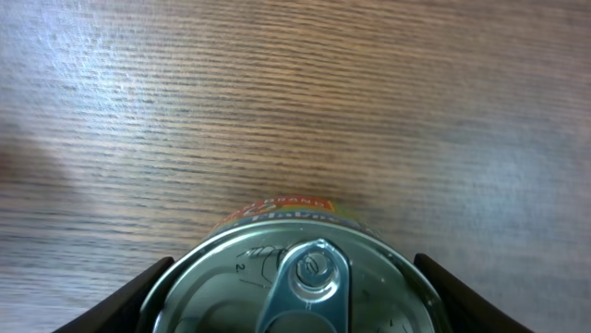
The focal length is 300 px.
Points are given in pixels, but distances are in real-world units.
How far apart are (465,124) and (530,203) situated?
0.148ft

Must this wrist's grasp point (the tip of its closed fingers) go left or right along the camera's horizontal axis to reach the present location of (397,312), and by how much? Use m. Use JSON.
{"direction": "right", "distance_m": 0.026}

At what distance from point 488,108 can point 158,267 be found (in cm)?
13.2

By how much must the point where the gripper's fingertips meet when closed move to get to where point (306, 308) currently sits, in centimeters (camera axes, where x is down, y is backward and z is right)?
(0.0, 2.5, 0.3)

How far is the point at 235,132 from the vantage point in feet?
0.387

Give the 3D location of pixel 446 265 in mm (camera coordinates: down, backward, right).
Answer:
(42, -127, 65)

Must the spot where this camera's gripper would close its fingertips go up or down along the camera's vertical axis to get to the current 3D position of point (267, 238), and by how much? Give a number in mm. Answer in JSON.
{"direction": "up", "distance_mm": 17}

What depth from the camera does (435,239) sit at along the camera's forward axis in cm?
12.6

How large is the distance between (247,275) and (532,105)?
0.128m

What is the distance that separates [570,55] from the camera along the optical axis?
118 millimetres

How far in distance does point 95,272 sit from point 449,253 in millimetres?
149

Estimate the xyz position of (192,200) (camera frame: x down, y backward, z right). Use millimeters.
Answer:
(13, -121, -42)

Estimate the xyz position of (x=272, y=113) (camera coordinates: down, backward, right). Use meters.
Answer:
(-0.021, -0.117, -0.009)

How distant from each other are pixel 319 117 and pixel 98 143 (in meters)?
0.088

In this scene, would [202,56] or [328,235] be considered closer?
[328,235]

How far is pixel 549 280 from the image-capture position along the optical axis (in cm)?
13.0

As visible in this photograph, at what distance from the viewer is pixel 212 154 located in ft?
0.389

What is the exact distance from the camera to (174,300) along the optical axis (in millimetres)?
72

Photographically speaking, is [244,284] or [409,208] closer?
[244,284]

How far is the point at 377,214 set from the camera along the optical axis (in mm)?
124

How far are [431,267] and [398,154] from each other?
0.051m

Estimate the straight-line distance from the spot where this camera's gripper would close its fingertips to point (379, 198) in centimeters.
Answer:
5.0

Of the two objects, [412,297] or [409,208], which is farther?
[409,208]

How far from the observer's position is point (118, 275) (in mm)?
124

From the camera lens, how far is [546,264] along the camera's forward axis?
129 millimetres
